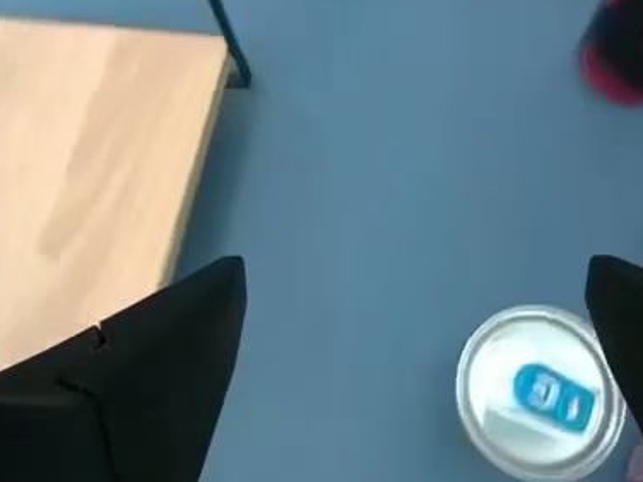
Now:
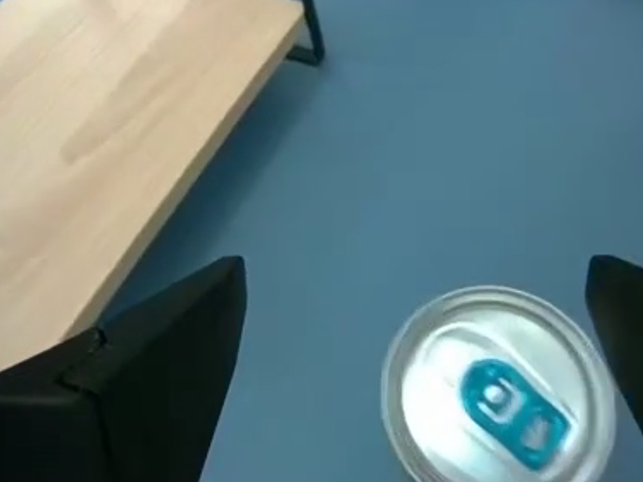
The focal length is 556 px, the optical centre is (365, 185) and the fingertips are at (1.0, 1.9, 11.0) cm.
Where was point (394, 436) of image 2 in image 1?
[466, 420]
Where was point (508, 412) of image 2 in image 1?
[550, 398]
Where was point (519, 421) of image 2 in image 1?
[558, 404]
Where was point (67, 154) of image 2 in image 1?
[48, 245]
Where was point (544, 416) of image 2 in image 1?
[577, 397]
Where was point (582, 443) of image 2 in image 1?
[606, 410]
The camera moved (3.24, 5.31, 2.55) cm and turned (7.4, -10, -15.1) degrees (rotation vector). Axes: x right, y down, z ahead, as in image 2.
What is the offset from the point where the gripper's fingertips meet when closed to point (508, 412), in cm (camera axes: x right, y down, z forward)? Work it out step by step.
In image 1: (550, 398)
Lens distortion: small
Corrected for the turn = (550, 398) rotated by (-7.4, 10, 15.1) degrees = (599, 566)
Disparity in y = 566 - 412 = 154 px
Pixels from centre = 566 - 185 = 381 px
Depth = (focal length * move down - pixels from centre * move ahead) / disparity = (556 * 5.31 - 381 * 2.55) / 154 = (2952.36 - 971.55) / 154 = 1980.81 / 154 = 12.9 cm
Right of the camera = (x - centre x) * depth / focal length = (508 - 365) * 12.9 / 556 = 3.3 cm
Down from the camera = (y - centre y) * depth / focal length = (412 - 185) * 12.9 / 556 = 5.3 cm
From the fingertips = (right, down, depth) - fingertips = (3.3, 5.3, 12.9) - (1.0, 1.9, 11.0) = (2.3, 3.4, 1.9) cm
Is that point where the fingertips would close? no
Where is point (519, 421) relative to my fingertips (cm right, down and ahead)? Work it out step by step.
In image 1: (558, 404)
Lens distortion: small
Corrected for the turn = (558, 404) rotated by (-7.4, 10, 15.1) degrees = (606, 576)
Disparity in y = 576 - 421 = 155 px
Pixels from centre = 576 - 185 = 391 px
Depth = (focal length * move down - pixels from centre * move ahead) / disparity = (556 * 5.31 - 391 * 2.55) / 155 = (2952.36 - 997.05) / 155 = 1955.31 / 155 = 12.6 cm
Right of the camera = (x - centre x) * depth / focal length = (519 - 365) * 12.6 / 556 = 3.5 cm
Down from the camera = (y - centre y) * depth / focal length = (421 - 185) * 12.6 / 556 = 5.3 cm
From the fingertips = (right, down, depth) - fingertips = (3.5, 5.3, 12.6) - (1.0, 1.9, 11.0) = (2.5, 3.4, 1.6) cm
Is that point where the fingertips would close? no
